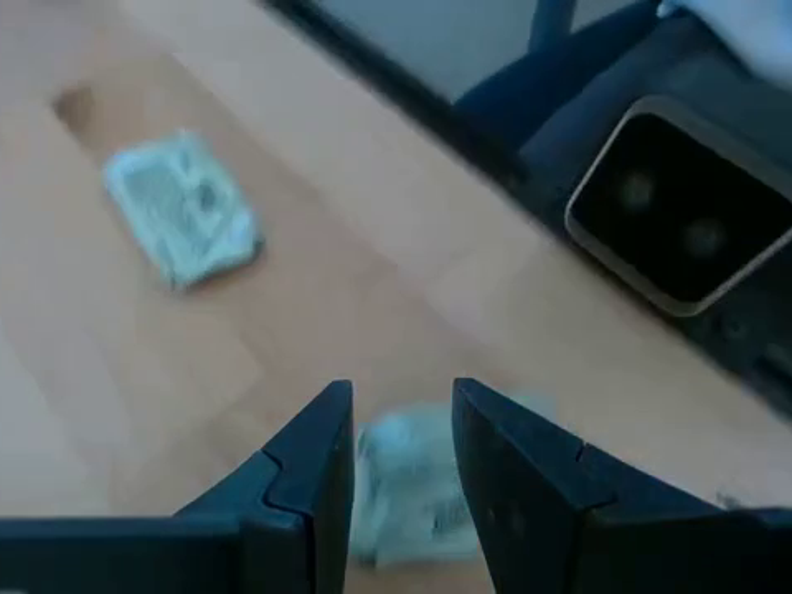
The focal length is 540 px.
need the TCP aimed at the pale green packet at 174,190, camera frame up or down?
Up.
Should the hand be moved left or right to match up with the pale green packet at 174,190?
Left.
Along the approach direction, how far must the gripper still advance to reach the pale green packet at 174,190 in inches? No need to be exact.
Approx. 3 in.
